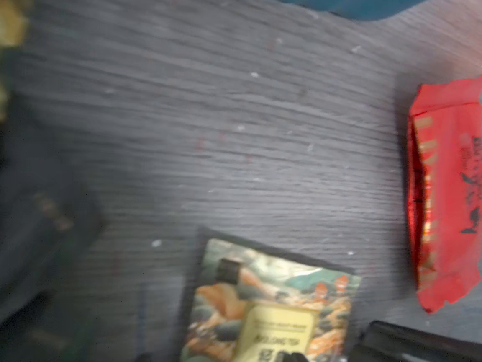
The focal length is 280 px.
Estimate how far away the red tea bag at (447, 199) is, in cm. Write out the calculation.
Real span ≈ 10.4 cm
Edges: (447, 83), (447, 302)
Apparent span = 302 − 83 = 219 px
Depth = focal length × real span ÷ apparent span = 280 × 10.4 ÷ 219 = 13.3 cm
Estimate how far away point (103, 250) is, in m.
0.09
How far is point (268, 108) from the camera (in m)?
0.11
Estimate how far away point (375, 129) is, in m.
0.13
